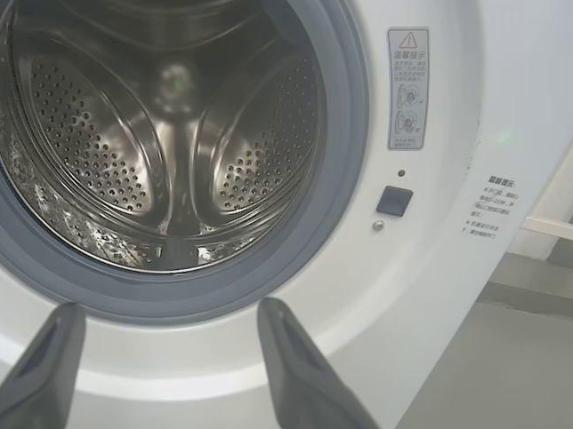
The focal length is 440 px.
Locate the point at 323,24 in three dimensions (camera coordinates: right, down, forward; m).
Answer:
(0.022, -0.119, 0.295)

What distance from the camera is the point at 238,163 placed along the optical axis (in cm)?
64.2

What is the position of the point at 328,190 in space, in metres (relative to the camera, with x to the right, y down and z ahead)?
(0.030, -0.017, 0.347)

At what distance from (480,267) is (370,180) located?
11.1 cm

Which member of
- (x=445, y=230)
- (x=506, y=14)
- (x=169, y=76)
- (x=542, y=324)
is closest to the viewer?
(x=506, y=14)

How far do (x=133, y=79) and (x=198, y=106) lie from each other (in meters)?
0.095

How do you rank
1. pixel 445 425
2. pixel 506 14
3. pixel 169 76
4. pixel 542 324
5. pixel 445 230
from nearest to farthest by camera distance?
pixel 506 14, pixel 445 230, pixel 169 76, pixel 445 425, pixel 542 324

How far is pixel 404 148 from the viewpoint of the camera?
13.50 inches

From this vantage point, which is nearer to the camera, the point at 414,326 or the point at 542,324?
the point at 414,326

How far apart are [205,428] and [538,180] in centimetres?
34.5

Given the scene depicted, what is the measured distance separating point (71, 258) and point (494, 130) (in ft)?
1.114

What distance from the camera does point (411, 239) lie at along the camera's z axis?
1.217ft

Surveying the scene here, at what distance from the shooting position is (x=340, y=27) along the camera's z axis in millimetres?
299

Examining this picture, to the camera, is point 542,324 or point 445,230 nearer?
point 445,230

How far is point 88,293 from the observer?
35.4cm

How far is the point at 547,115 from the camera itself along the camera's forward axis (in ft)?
1.083

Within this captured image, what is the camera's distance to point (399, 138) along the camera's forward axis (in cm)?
33.9

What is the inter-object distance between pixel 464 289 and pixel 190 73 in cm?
40.6

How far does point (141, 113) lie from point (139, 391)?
378 mm

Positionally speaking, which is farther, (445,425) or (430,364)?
(445,425)

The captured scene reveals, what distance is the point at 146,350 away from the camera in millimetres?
385

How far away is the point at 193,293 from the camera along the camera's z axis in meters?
0.375

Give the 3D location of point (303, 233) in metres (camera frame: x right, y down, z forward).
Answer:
(0.013, 0.016, 0.360)
